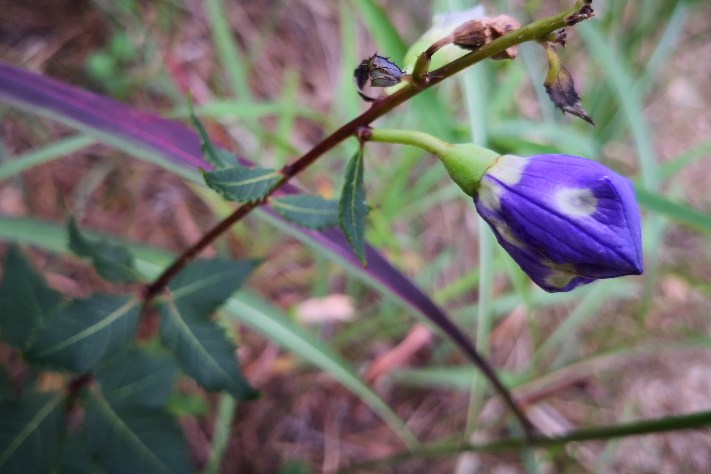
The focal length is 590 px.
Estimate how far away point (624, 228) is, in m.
0.085
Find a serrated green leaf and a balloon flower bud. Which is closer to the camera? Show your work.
Serrated green leaf: at (200, 327), depth: about 12.8 cm
Balloon flower bud: at (545, 208), depth: about 8.7 cm
Compare the depths: 8.7 < 12.8
Closer: balloon flower bud
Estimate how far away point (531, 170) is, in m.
0.090
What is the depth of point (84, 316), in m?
0.124
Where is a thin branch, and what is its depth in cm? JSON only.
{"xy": [371, 117], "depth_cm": 9.9}
